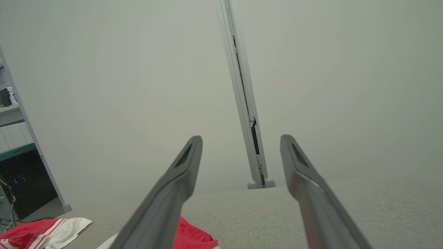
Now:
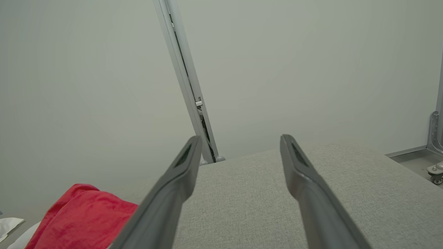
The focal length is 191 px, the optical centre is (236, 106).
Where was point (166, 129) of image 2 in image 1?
[219, 145]
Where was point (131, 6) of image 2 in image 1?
[199, 29]
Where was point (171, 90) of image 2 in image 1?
[227, 108]
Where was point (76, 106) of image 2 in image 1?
[143, 117]
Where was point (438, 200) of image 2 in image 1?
out of view
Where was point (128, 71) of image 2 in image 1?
[191, 88]
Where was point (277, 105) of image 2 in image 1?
[337, 132]
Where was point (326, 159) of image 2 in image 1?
[411, 208]
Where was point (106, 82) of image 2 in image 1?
[171, 97]
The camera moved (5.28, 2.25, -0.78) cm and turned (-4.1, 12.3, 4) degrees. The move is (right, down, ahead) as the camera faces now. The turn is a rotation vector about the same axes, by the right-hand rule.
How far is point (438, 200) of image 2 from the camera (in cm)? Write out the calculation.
Same point in image 1: out of view, so can't triangulate
Depth by eye ≈ 24.1 cm
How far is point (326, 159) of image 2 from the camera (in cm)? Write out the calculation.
Same point in image 1: (411, 208)
Lens distortion: too large to triangulate
Depth by eye ≈ 39.3 cm
